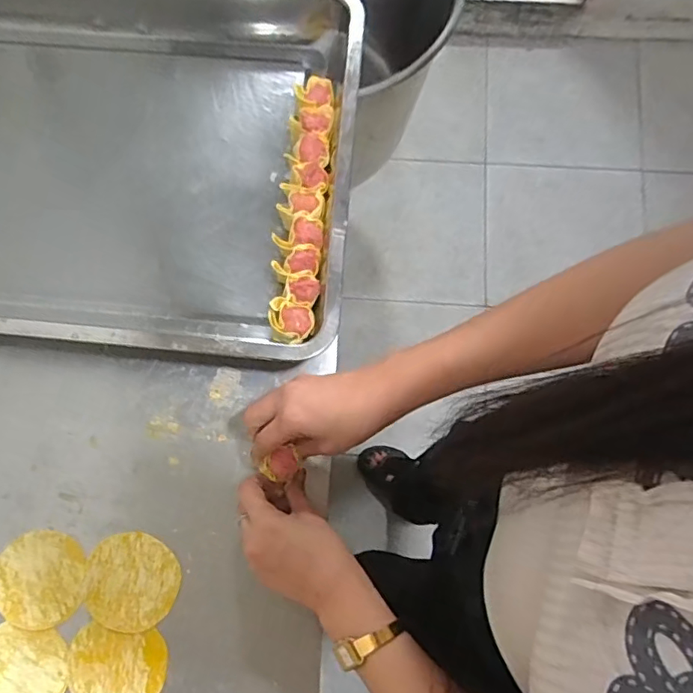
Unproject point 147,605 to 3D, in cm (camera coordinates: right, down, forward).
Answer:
(-17.3, 22.5, 42.3)

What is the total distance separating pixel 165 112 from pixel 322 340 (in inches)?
12.80

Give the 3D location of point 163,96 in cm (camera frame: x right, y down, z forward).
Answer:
(-20.4, -26.4, 60.2)

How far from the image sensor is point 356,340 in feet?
4.46

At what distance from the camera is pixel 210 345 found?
1.513 feet

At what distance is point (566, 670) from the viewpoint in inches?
7.58

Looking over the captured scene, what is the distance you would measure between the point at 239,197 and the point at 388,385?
0.28 metres

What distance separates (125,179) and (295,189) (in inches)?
7.32

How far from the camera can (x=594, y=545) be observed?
19.9cm

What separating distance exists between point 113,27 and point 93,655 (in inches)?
24.76

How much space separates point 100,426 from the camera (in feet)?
1.53

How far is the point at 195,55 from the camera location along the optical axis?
0.61 m

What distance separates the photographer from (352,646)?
360mm

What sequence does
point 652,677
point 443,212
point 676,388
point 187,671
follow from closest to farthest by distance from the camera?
point 652,677
point 676,388
point 187,671
point 443,212

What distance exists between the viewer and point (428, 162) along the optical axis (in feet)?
5.03

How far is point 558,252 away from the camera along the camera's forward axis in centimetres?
150.7

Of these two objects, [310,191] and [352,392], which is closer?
[352,392]

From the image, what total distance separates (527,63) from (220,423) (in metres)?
1.52

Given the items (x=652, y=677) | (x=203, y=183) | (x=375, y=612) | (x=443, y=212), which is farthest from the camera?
(x=443, y=212)

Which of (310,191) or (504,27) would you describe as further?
(504,27)

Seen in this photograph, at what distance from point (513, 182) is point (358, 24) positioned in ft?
3.42

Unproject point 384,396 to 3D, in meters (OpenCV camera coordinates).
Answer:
(0.023, 0.039, 0.411)

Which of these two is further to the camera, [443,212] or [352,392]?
[443,212]
